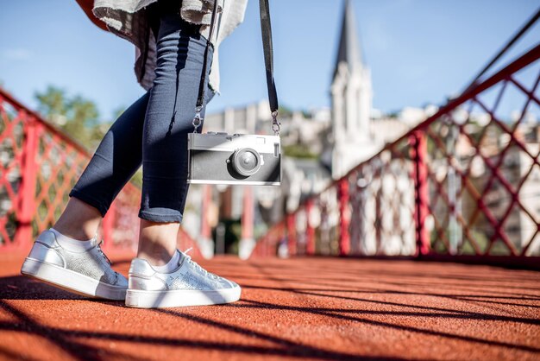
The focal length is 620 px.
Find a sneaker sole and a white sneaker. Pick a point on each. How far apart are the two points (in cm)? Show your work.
Sneaker sole: pixel (180, 298), depth ≈ 144.0 cm
White sneaker: pixel (177, 286), depth ≈ 145.1 cm
Difference in the image plane ≈ 2.8 cm
Depth difference = 145.1 − 144.0 = 1.1 cm
Distance = √(difference in the image plane² + depth difference²) = √(2.8² + 1.1²) = 3.0 cm
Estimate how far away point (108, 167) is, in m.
1.52
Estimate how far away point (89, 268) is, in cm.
147.7
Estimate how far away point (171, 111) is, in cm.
143.4
